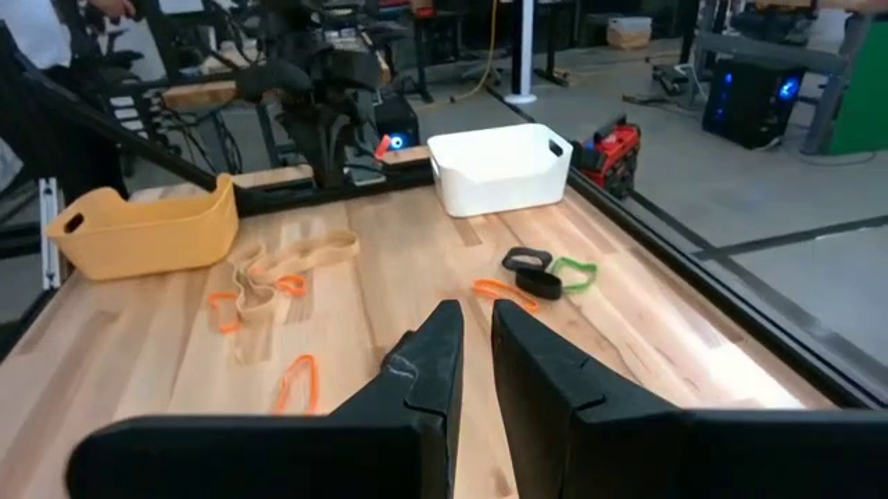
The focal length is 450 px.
Estimate depth: the white basket located at (504, 151). -> 28.5 inches
For a two-finger grasp, how wide is the white basket located at (504, 151)? -> 7.5 inches
need distance the white basket located at (504, 151) to the orange basket located at (121, 240) -> 21.4 inches
